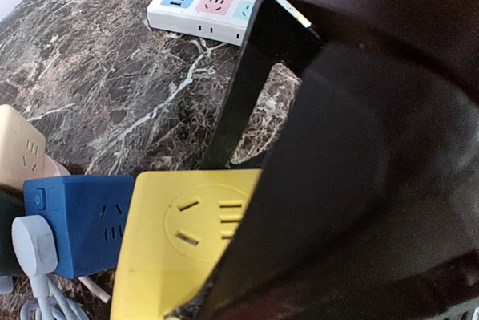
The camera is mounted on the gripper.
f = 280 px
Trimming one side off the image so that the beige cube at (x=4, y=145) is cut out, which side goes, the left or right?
left

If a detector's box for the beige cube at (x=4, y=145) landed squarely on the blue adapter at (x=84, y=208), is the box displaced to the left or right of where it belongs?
right

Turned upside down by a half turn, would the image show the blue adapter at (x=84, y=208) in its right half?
yes

